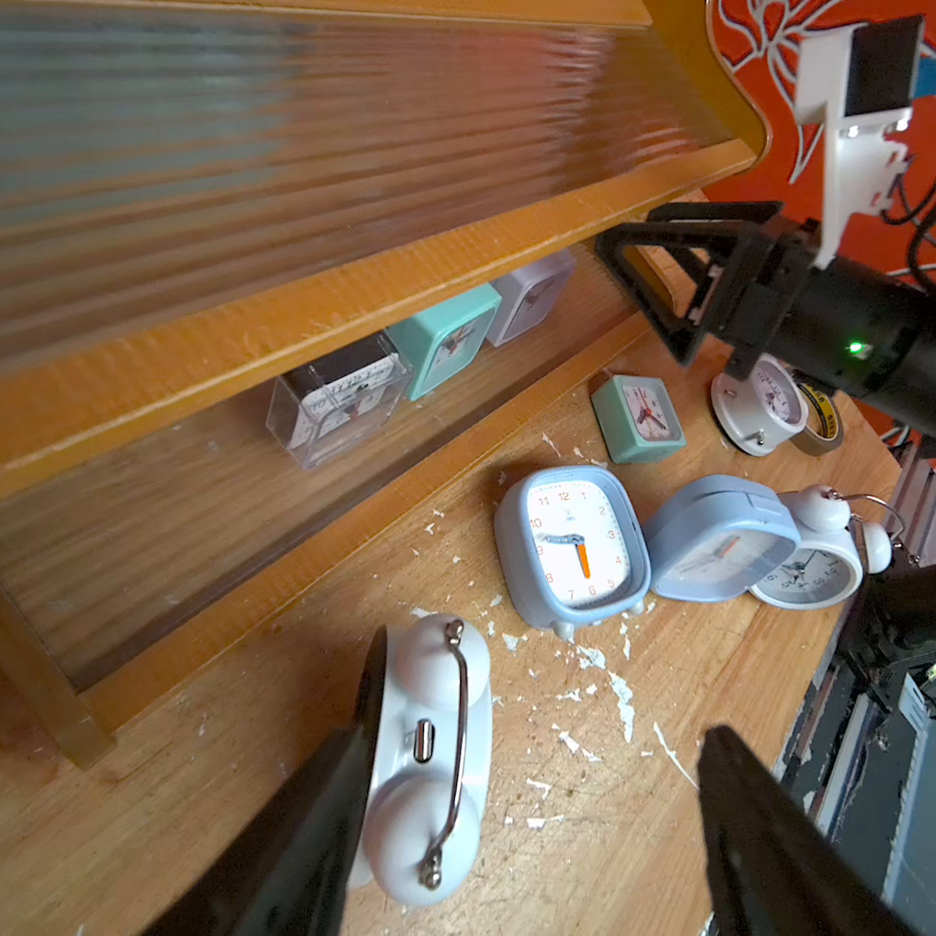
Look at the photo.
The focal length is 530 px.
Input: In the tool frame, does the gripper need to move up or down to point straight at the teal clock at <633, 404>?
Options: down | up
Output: down
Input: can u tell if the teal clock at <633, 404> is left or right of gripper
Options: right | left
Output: right
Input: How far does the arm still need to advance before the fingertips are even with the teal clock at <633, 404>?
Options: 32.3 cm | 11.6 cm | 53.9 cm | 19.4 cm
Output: 32.3 cm
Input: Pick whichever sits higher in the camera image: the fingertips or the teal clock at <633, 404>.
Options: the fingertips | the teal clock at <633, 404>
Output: the teal clock at <633, 404>
